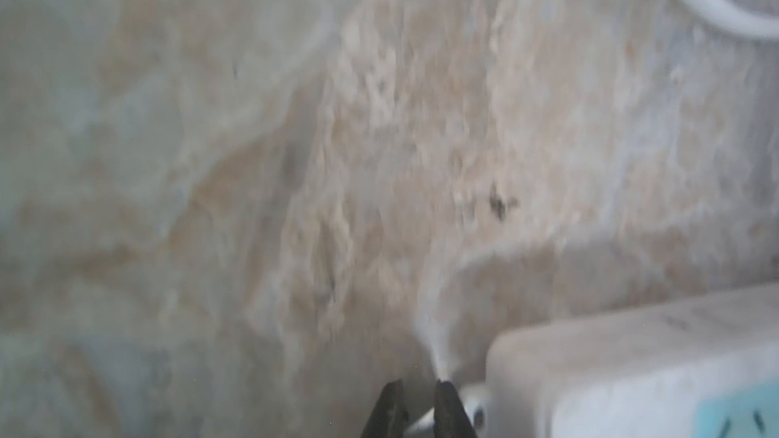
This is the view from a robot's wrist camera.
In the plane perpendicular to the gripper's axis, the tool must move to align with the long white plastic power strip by 8.3 cm to the right and 0.6 cm up.
